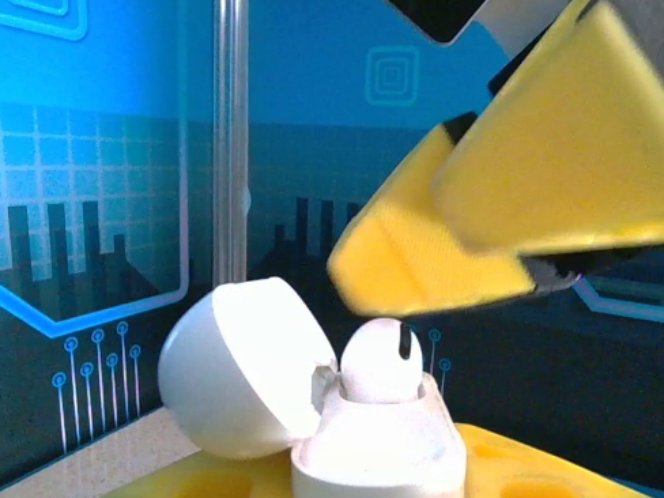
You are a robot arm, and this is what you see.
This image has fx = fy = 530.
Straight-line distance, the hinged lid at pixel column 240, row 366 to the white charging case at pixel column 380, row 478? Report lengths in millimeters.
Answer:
about 19 millimeters
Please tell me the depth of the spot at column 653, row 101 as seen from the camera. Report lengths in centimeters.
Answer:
about 7.1 centimeters
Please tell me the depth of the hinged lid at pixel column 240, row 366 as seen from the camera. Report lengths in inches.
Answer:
about 2.2 inches
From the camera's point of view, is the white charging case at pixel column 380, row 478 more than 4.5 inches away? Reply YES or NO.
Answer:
NO
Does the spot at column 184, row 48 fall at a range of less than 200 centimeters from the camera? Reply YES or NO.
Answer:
YES
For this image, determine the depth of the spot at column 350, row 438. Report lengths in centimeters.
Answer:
about 6.2 centimeters
